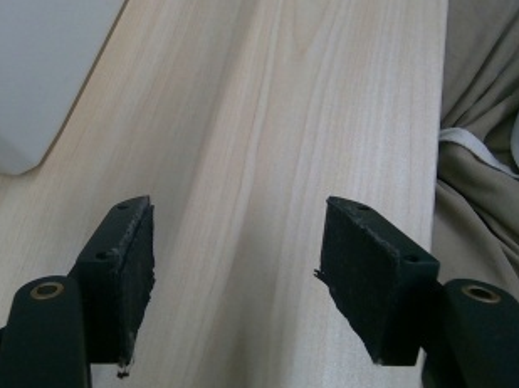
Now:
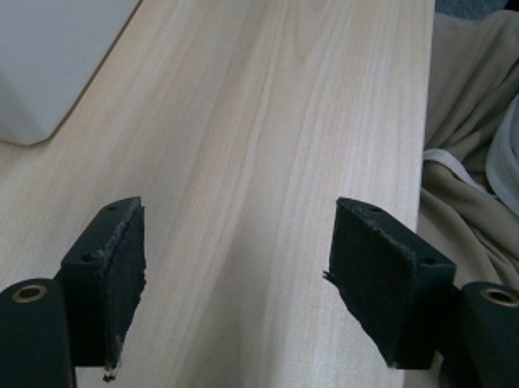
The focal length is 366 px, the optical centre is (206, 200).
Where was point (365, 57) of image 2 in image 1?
[372, 45]
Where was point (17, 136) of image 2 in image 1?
[5, 168]
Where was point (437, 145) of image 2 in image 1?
[455, 120]
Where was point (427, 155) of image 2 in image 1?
[443, 137]
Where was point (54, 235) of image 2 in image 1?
[53, 264]
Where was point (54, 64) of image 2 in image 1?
[34, 91]
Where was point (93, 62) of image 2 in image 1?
[78, 78]
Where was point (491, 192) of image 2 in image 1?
[517, 172]
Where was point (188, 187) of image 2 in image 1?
[186, 204]
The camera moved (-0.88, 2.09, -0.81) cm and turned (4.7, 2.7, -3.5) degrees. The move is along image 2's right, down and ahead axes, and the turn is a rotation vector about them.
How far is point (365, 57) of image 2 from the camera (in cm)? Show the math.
Same point in image 1: (372, 45)
Lens distortion: small
Corrected for the turn = (372, 45) rotated by (-4.7, -2.7, 3.5) degrees = (355, 91)
Parallax in y = 91 - 57 = 34 px
Pixels from centre = 91 - 200 = -109 px
Depth = (focal length × move down - pixels from centre × move ahead) / parallax = (366 × 2.09 - (-109) × (-0.81)) / 34 = (764.94 - 88.29) / 34 = 676.65 / 34 = 19.9 cm
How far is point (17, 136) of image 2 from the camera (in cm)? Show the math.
Same point in image 1: (5, 168)
Lens distortion: small
Corrected for the turn = (5, 168) rotated by (-4.7, -2.7, 3.5) degrees = (-15, 185)
Parallax in y = 185 - 136 = 49 px
Pixels from centre = 185 - 200 = -15 px
Depth = (focal length × move down - pixels from centre × move ahead) / parallax = (366 × 2.09 - (-15) × (-0.81)) / 49 = (764.94 - 12.15) / 49 = 752.79 / 49 = 15.4 cm
